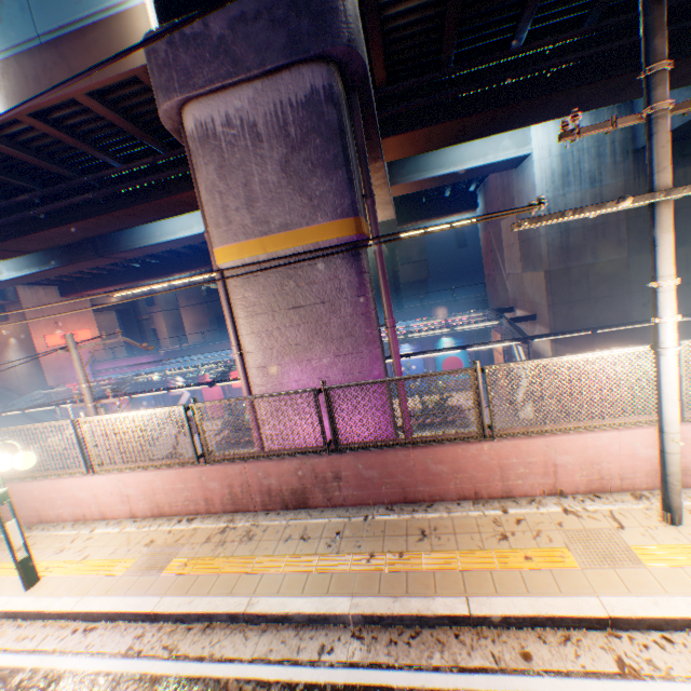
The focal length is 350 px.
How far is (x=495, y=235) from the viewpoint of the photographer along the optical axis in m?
21.7

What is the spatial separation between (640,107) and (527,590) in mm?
17184

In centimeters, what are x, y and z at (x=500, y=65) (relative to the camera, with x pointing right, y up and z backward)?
(418, 756, -932)

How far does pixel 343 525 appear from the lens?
568cm

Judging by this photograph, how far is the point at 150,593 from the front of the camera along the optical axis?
4996mm

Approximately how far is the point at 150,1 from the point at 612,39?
11.0 m

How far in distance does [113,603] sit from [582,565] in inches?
248

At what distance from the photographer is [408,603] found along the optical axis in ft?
13.5

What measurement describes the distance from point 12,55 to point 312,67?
24.7 ft

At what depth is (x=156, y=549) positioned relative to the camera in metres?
5.96

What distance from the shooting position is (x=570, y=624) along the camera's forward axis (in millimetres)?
3660

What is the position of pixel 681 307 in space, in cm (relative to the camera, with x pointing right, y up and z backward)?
(1392, 159, -1430)

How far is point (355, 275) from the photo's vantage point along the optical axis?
699 centimetres

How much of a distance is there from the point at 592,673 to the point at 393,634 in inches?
76.1

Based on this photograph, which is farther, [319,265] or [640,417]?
[319,265]

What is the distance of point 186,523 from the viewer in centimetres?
654

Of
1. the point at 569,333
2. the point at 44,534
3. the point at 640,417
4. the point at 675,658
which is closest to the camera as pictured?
the point at 675,658

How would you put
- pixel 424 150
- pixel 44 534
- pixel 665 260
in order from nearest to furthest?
pixel 665 260, pixel 44 534, pixel 424 150

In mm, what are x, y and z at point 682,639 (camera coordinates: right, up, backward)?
(3325, -2899, -3404)

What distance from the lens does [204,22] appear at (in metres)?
6.42

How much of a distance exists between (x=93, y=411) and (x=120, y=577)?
5.36 m

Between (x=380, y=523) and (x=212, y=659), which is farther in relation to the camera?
(x=380, y=523)
